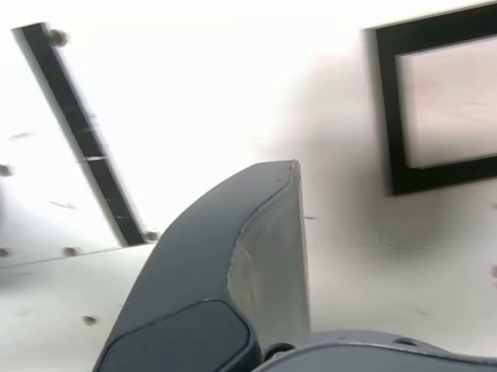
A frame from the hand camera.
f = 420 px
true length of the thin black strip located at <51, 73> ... 148 millimetres.
